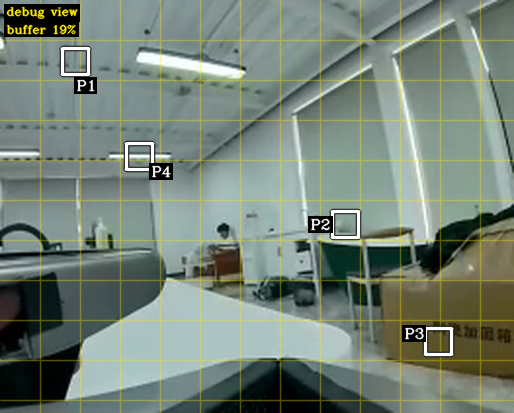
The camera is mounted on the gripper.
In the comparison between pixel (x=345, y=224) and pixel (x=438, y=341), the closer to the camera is pixel (x=438, y=341).
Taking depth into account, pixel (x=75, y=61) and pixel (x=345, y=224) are 3.90 metres apart.
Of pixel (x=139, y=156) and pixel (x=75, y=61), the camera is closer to pixel (x=75, y=61).
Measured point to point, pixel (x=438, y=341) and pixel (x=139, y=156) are 5.30 metres apart.
